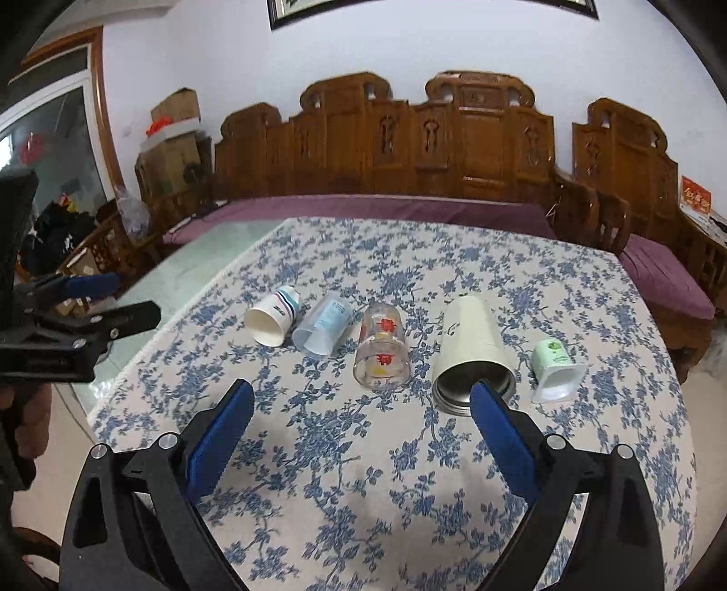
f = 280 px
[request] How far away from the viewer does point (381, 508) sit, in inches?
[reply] ~8.6 inches.
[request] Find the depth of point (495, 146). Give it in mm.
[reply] ~1020 millimeters.
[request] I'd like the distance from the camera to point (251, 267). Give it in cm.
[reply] ~62.4 centimeters.
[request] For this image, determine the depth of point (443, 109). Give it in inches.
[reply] ~40.8 inches.
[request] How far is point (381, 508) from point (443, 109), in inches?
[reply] ~56.3 inches.
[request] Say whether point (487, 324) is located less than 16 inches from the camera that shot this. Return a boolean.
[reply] True
